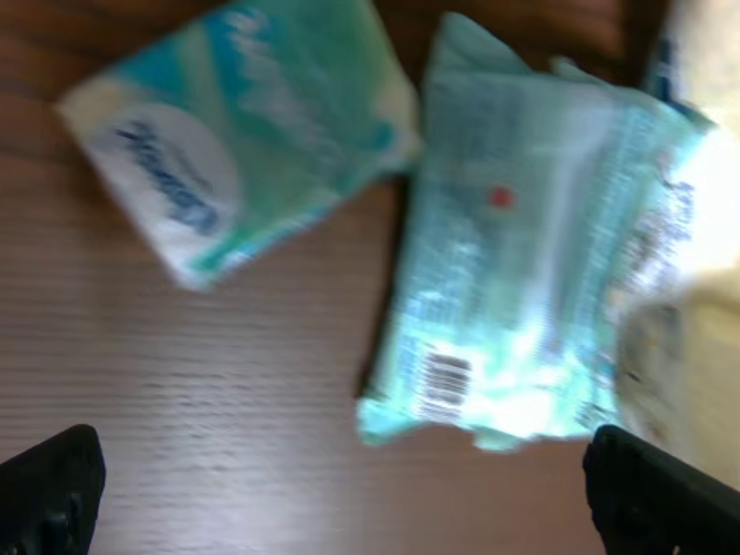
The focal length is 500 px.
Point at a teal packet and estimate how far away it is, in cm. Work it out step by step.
Pixel: (238, 128)
Opposite edges: (117, 201), (388, 41)
Apparent size = √((388 - 117)² + (201 - 41)²) = 315 px
True size ≈ 7.2 cm
Distance from the camera = focal length · true size / apparent size = 500 · 7.2 / 315 = 11.4 cm
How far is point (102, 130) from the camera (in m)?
0.11
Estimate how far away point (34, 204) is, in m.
0.13
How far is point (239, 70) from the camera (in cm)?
11.1
